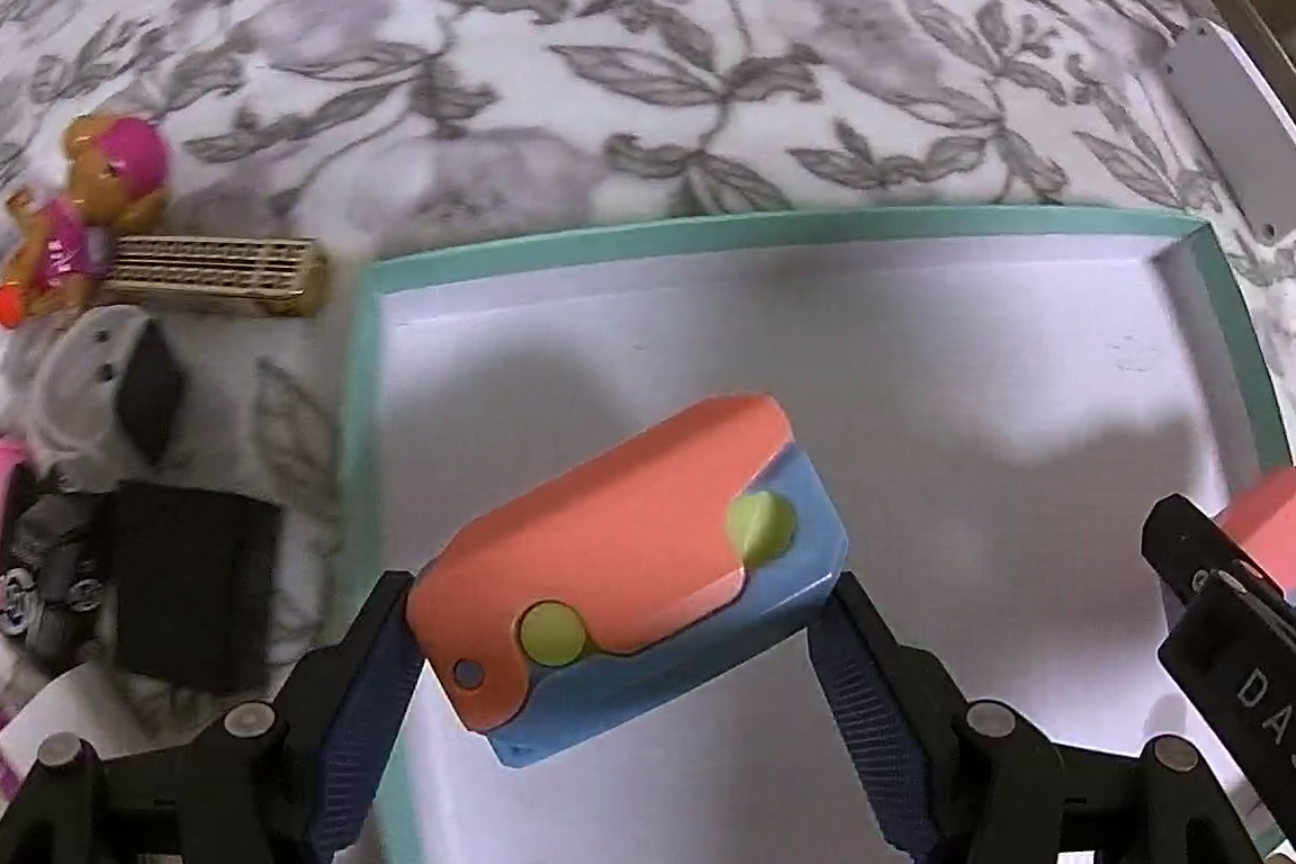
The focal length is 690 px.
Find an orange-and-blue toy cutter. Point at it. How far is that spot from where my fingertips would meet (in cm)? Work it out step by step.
Where the fingertips would meet: at (611, 584), depth ≈ 13.1 cm
Orange-and-blue toy cutter: at (686, 548), depth ≈ 9.9 cm
Ahead = object depth − fingertip depth = 9.9 − 13.1 = -3.2 cm
Right of the fingertips ≈ 1.1 cm
Down from the fingertips ≈ -1.4 cm
Distance = √(ahead² + right² + down²) = √((-3.2)² + 1.1² + (-1.4)²) = 3.7 cm
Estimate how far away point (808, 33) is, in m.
0.23
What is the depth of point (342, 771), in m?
0.07
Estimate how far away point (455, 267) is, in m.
0.17
